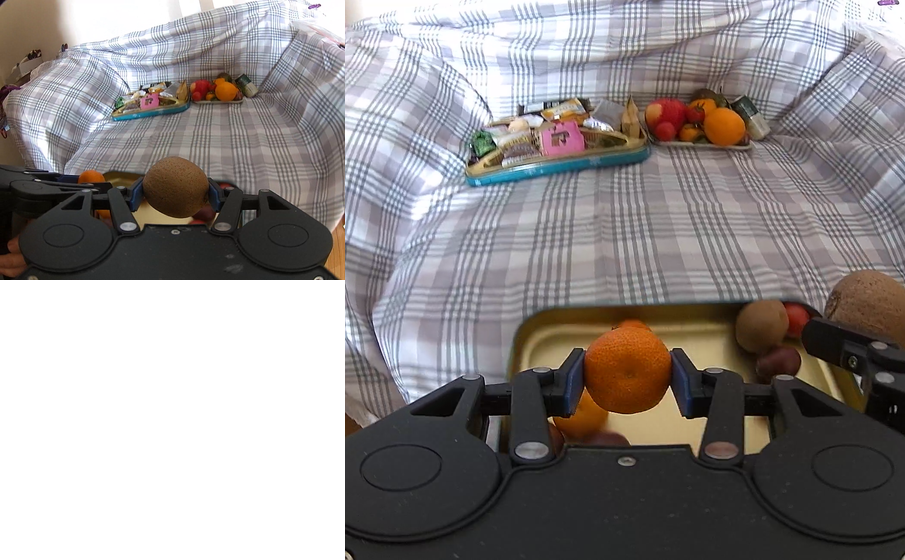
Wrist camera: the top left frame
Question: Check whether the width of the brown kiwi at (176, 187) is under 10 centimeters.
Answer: Yes.

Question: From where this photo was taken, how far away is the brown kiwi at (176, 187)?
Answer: Around 107 millimeters.

